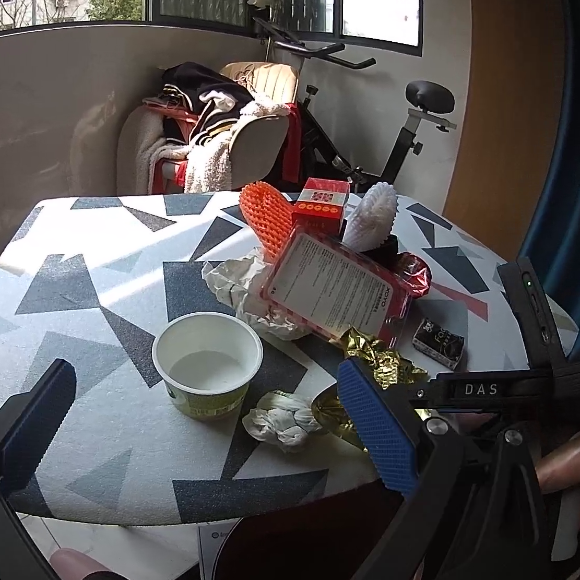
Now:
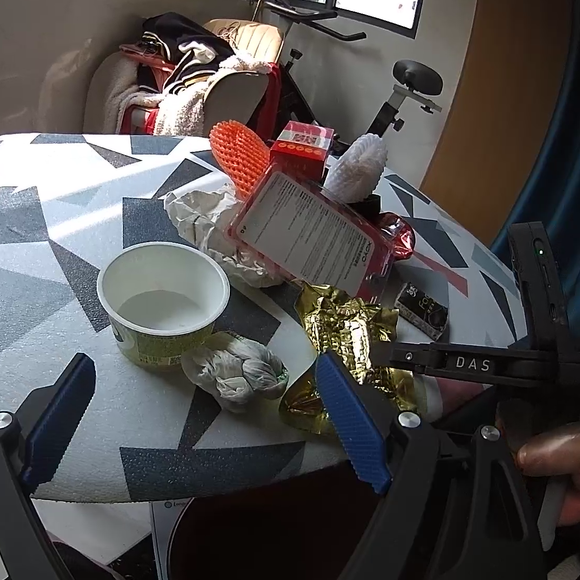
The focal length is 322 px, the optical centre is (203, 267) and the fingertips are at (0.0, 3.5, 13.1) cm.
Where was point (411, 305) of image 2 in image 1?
[428, 340]
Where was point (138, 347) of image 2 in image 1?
[189, 403]
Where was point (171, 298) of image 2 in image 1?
[214, 359]
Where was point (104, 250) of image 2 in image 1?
[150, 314]
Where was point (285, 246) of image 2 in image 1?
[311, 301]
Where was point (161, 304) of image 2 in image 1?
[204, 362]
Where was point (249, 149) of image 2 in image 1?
[275, 210]
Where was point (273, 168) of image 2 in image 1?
[296, 231]
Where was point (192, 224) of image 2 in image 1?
[228, 292]
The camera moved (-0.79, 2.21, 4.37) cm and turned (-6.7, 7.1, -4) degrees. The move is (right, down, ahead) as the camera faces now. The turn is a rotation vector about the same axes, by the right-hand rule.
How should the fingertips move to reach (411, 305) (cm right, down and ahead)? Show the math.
In image 1: (428, 340)
Lens distortion: too large to triangulate
Depth by eye ≈ 27.8 cm
Right of the camera ≈ 21.2 cm
Down from the camera ≈ 3.9 cm
Offset = (right, down, depth) − fingertips = (21.2, 3.9, 27.8) − (0.0, 3.5, 13.1) = (21.2, 0.4, 14.7) cm
Between the fingers? no
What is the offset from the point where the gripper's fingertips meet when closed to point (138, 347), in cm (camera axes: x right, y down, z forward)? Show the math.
In image 1: (189, 403)
Lens distortion: too large to triangulate
Depth by eye ≈ 19.6 cm
Right of the camera ≈ -4.1 cm
Down from the camera ≈ 5.0 cm
Offset = (right, down, depth) − fingertips = (-4.1, 5.0, 19.6) − (0.0, 3.5, 13.1) = (-4.1, 1.5, 6.5) cm
Between the fingers? no
